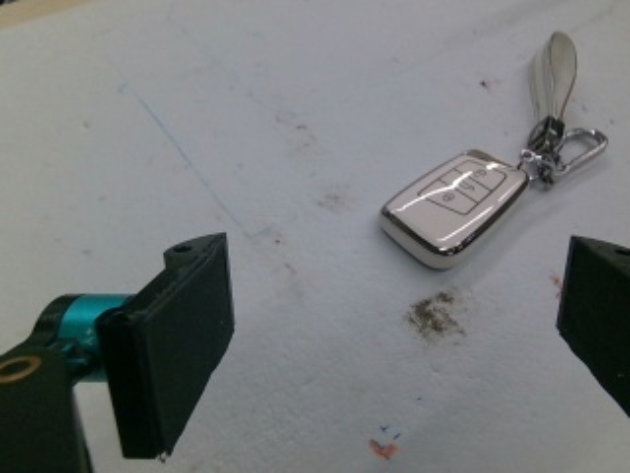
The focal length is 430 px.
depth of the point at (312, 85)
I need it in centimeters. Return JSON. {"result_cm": 25.9}
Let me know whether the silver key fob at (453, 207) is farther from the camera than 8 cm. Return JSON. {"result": true}
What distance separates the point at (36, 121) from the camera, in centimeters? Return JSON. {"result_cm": 25.5}
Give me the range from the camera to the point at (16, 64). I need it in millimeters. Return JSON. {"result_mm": 290}
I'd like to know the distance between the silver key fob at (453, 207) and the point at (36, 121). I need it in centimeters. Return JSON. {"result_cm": 23.5}
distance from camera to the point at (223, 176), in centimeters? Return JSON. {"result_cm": 22.1}
